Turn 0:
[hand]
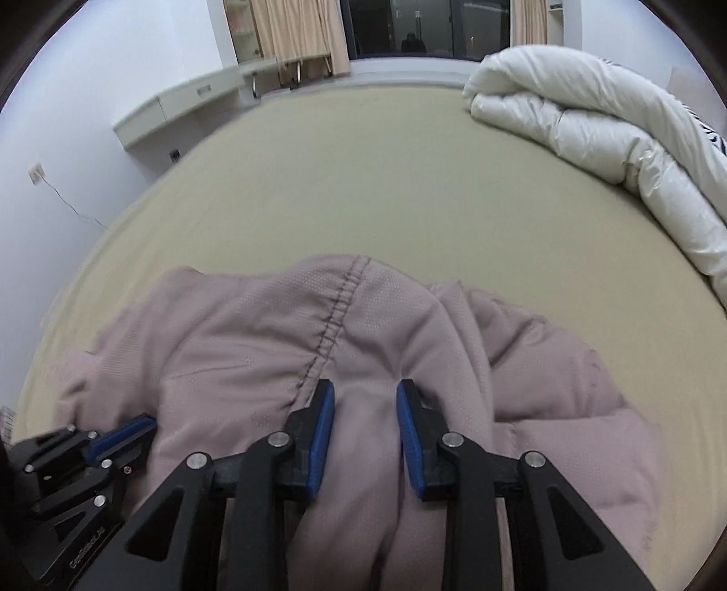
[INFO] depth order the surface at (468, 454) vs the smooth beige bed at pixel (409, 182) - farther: the smooth beige bed at pixel (409, 182)
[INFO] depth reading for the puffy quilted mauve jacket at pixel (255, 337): 146 mm
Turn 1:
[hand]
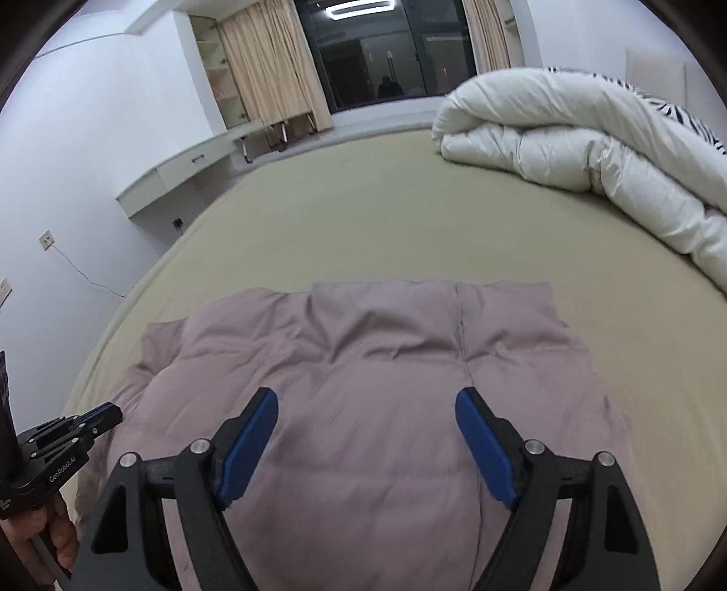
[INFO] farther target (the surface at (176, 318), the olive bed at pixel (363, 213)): the olive bed at pixel (363, 213)
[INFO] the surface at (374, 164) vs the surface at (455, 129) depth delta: 130 mm
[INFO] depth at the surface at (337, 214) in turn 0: 306 mm
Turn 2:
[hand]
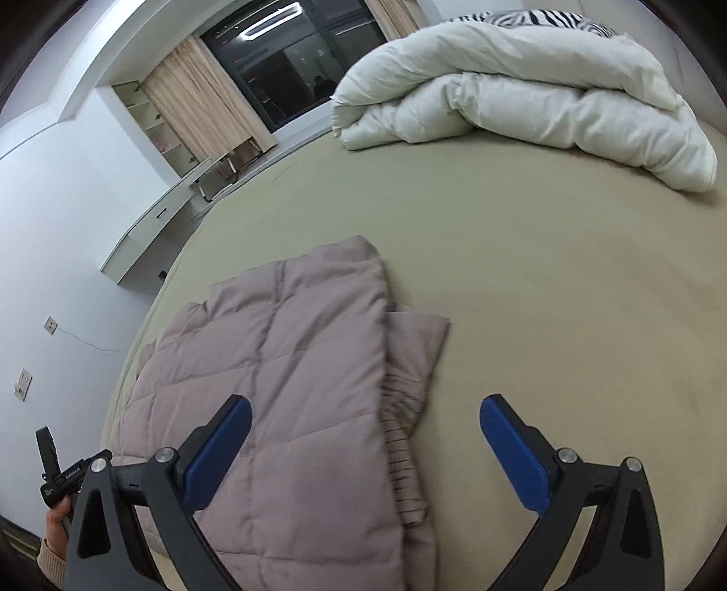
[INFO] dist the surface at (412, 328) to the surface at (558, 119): 414 mm
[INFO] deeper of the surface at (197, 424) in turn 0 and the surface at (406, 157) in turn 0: the surface at (406, 157) in turn 0
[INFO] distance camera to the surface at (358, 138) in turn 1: 1602 mm
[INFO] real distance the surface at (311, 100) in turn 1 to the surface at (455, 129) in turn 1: 2193 mm
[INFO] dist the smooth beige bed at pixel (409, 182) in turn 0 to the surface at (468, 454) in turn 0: 349 mm
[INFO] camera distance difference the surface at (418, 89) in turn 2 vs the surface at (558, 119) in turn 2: 197 mm
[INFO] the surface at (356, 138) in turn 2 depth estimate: 686 mm
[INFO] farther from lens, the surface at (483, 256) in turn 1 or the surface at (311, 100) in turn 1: the surface at (311, 100) in turn 1
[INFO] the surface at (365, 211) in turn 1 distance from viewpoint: 494 mm
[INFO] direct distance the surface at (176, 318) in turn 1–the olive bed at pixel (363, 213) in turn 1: 378 mm
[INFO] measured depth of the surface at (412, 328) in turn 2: 211 mm
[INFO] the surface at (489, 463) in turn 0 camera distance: 65 mm
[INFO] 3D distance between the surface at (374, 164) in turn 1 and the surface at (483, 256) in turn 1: 548 mm
